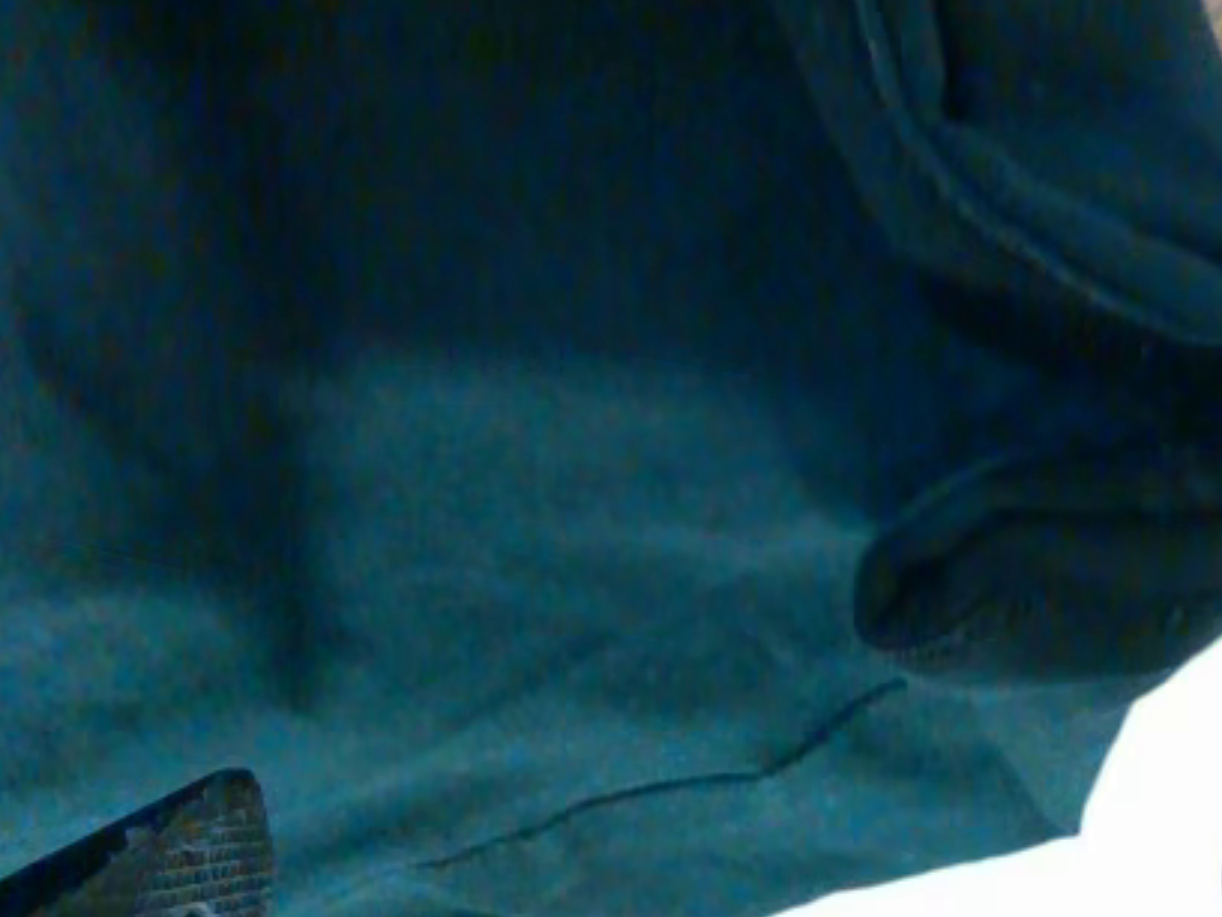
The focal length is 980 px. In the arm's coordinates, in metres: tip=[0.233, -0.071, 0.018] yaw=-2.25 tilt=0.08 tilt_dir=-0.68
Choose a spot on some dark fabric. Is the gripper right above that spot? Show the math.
Dark fabric: pixel (582, 409)
Going straight down, the gripper lands at: (748, 702)
Offset right in the image ~ -0.018 m
Offset up in the image ~ 0.037 m
Image right, in the arm's axes = (cos(yaw), sin(yaw)) = (cos(-2.25), sin(-2.25)) = (-0.628, -0.778)
Image up, in the arm's axes = (-sin(yaw), cos(yaw)) = (0.778, -0.628)
Move = offset right * image right + offset up * image up = -0.018 * (-0.628, -0.778) + 0.037 * (0.778, -0.628) = (0.040, -0.009) m
New position = tip + move = (0.233, -0.071) + (0.040, -0.009) = (0.273, -0.080) m
Distance to move = sqrt(0.040**2 + (-0.009)**2) = 0.041 m
Lined up (within 0.02 m)? 0.041 >= 0.02, so no
